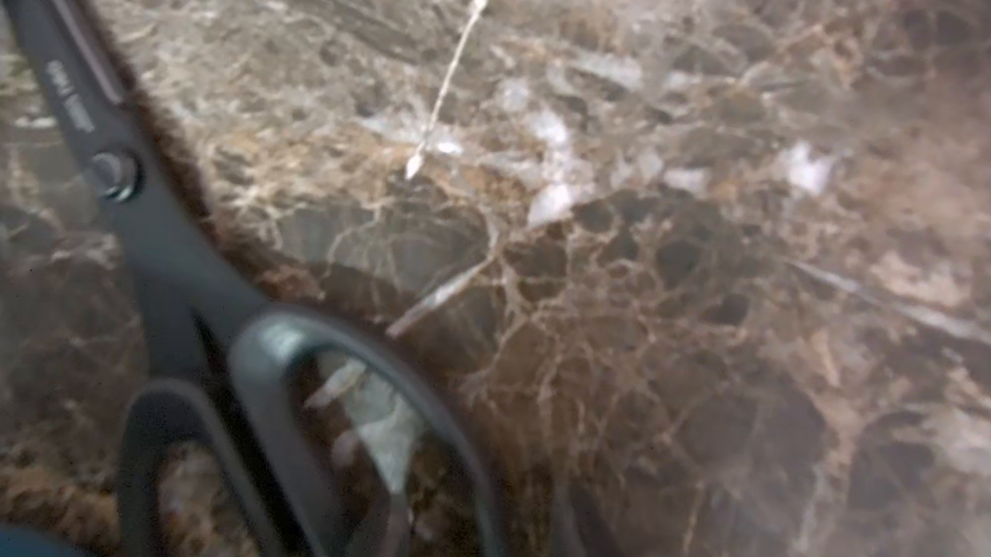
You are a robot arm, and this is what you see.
Q1. How much further along its pointing direction must the tool tip go to reach the level of the all-black scissors at (113,172) in centimeters?
A1. 3.2cm

Q2. If I wanted my jaws lined up with the all-black scissors at (113,172), how far would I slide sideways in centimeters?
A2. 6.8cm left

Q3. In the wrist image, what vertical offset does the all-black scissors at (113,172) have from the end effector's pointing axis in centimeters?
A3. 5.0cm up

